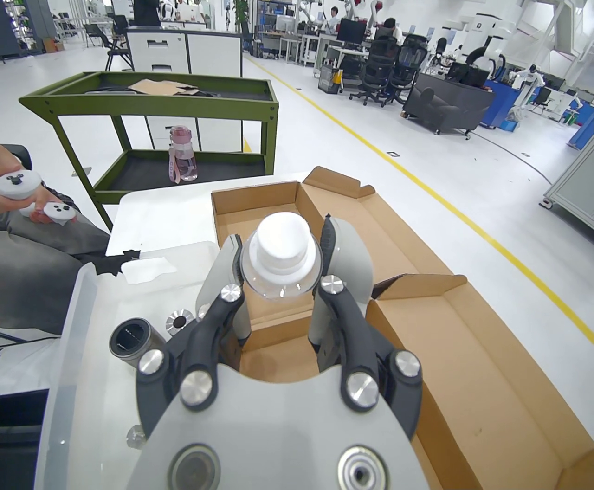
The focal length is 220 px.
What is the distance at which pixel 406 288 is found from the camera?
35.5 centimetres

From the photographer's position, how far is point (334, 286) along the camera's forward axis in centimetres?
8.9

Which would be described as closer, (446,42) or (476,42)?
(476,42)

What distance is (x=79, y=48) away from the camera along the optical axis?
4.676m

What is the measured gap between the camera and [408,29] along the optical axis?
14.031 ft

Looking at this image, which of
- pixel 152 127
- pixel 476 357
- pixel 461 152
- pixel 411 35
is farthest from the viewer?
pixel 411 35

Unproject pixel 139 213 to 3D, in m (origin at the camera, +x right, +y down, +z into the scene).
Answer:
(-0.365, -0.053, 0.530)

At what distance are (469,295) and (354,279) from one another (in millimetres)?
469

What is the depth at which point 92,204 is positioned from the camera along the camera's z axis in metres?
1.395

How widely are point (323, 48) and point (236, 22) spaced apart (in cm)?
200.9

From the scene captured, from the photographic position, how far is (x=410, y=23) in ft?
13.869

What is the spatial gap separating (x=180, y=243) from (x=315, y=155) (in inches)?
74.20

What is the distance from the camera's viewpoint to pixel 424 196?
1799 mm

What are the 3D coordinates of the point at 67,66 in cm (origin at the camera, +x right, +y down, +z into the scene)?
(-400.1, -305.5, 356.8)

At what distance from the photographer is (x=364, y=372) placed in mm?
61

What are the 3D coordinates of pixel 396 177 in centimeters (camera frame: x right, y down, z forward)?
(96.6, -52.5, 197.8)

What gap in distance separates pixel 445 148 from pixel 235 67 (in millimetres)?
2614

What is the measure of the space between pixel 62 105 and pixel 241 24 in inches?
227.96

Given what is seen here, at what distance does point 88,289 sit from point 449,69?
4208mm

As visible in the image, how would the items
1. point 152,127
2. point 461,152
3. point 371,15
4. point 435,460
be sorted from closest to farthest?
point 435,460, point 152,127, point 461,152, point 371,15

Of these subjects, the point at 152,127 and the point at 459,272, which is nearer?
the point at 459,272

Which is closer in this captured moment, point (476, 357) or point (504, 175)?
point (476, 357)

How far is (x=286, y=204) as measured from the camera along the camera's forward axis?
1.915 ft
